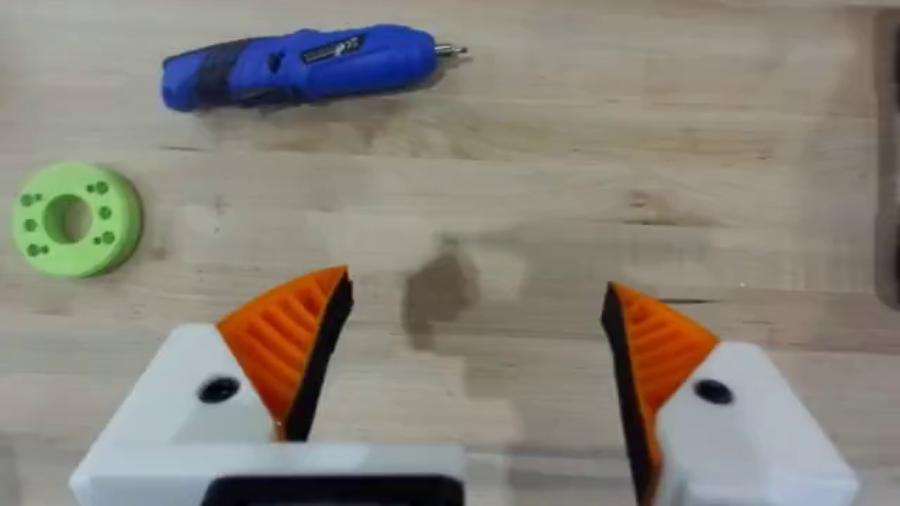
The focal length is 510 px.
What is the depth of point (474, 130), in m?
0.408
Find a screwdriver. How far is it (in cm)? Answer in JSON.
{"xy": [303, 65], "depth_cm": 36.9}
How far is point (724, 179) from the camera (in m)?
0.401
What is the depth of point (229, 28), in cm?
41.7
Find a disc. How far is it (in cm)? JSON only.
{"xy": [78, 217], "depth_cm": 40.4}
